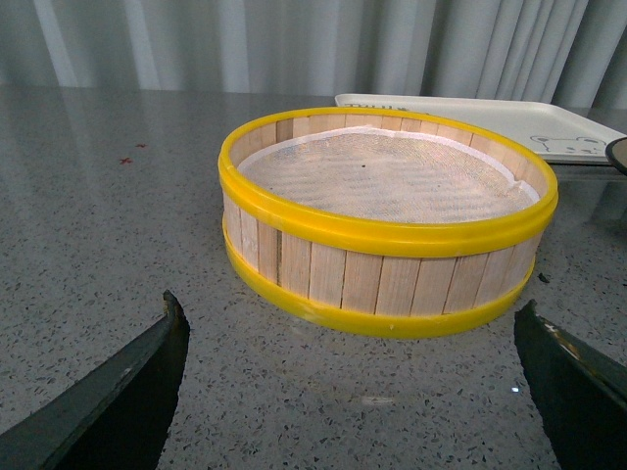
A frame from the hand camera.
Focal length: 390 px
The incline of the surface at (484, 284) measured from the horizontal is 89°.
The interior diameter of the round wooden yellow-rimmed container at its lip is 8.3 in.
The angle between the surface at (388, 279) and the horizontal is 90°.
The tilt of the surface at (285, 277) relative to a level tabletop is 90°.
